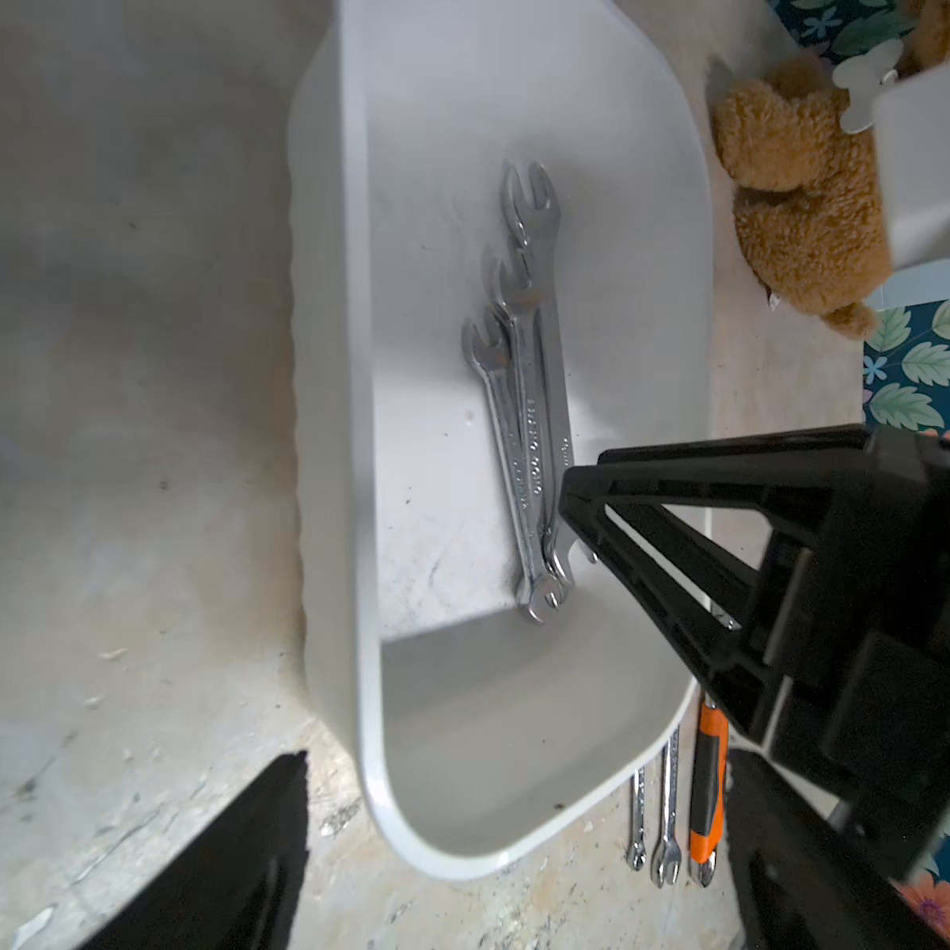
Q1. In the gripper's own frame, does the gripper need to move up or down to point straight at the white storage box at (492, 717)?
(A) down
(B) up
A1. A

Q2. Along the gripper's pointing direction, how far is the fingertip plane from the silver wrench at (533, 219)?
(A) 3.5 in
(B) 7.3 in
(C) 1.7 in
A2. B

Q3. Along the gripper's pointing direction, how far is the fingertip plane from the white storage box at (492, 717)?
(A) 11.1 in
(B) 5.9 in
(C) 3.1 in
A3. C

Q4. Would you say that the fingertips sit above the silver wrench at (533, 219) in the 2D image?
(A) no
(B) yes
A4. A

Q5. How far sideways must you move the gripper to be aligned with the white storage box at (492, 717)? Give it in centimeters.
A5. left: 1.7 cm

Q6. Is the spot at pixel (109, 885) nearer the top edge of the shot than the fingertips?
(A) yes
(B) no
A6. B

